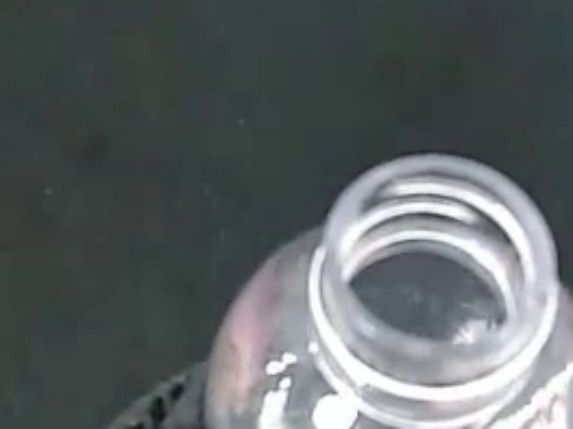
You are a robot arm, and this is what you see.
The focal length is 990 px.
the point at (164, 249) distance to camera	246 mm
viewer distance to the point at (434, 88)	262 mm
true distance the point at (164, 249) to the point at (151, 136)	29 mm
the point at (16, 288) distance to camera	242 mm
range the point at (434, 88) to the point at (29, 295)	115 mm
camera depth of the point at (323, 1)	265 mm
